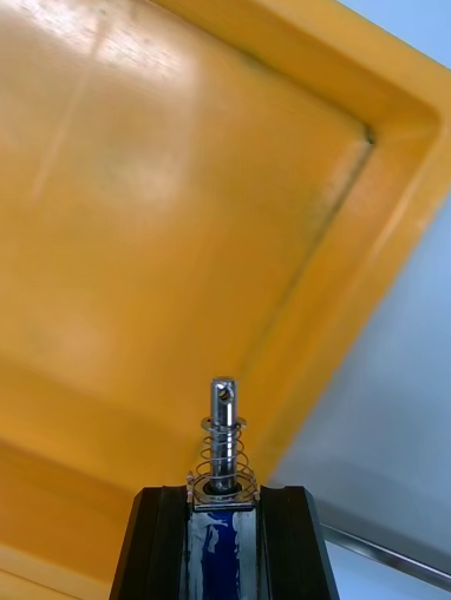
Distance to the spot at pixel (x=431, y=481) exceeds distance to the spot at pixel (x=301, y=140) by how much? It's 6.4 cm deeper.
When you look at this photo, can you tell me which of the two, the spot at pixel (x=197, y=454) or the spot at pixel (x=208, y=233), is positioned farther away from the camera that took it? My answer is the spot at pixel (x=197, y=454).
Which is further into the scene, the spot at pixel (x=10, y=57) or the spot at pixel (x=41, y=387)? Farther: the spot at pixel (x=41, y=387)
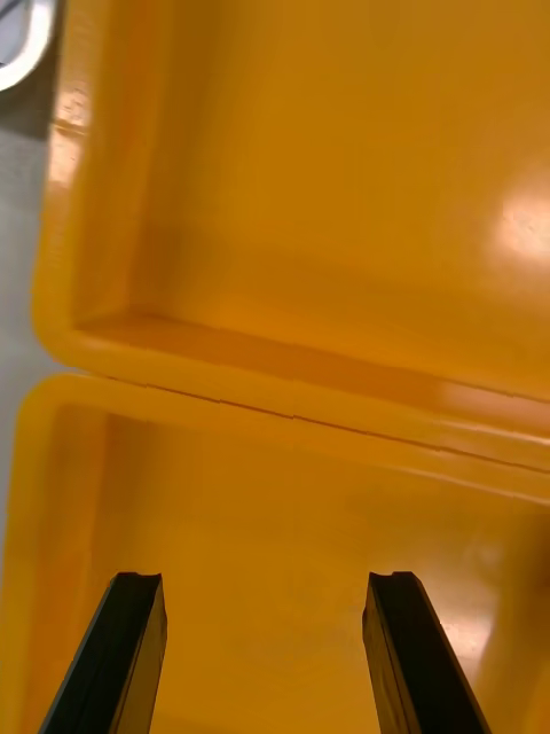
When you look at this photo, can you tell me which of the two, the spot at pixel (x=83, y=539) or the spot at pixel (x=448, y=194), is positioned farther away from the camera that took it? My answer is the spot at pixel (x=83, y=539).
